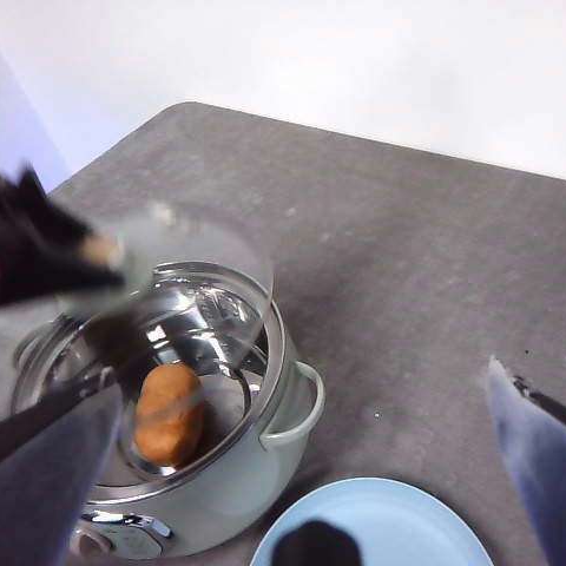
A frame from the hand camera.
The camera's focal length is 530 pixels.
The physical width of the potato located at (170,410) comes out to 59 mm.
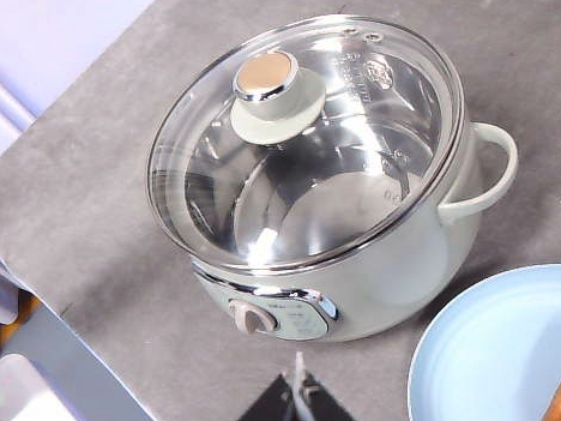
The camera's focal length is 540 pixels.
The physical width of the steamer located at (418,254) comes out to 233 mm.
